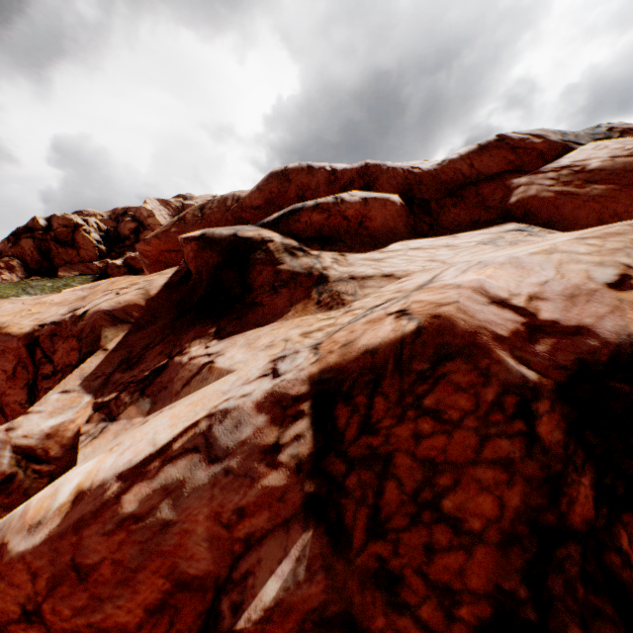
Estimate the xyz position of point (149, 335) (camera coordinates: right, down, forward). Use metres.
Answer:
(-6.99, 0.81, 13.27)

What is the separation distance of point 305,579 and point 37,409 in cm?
1048

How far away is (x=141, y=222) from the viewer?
233ft

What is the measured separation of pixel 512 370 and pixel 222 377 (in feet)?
21.8

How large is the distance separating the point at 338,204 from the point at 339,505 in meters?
13.2

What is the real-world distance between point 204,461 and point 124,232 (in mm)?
79120

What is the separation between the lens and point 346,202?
594 inches

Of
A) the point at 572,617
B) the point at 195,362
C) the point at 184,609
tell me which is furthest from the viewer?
the point at 195,362

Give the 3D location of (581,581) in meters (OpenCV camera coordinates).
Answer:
(2.97, 2.97, 3.56)

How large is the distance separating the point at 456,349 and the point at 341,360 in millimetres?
2012

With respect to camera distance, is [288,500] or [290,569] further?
[288,500]

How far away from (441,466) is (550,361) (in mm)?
2029

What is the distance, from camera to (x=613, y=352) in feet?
13.7

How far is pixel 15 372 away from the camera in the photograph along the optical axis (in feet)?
47.0

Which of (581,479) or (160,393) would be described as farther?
(160,393)

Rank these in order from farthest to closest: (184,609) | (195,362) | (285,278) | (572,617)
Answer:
(285,278)
(195,362)
(184,609)
(572,617)

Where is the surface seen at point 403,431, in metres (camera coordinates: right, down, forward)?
(1.24, 1.65, 4.54)

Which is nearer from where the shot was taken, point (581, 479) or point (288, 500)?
point (581, 479)

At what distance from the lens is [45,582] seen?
4.57m

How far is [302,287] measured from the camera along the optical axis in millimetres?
11367

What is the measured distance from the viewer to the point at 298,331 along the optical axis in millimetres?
9070

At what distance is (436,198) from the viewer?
1733 cm

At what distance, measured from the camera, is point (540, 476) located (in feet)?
12.0
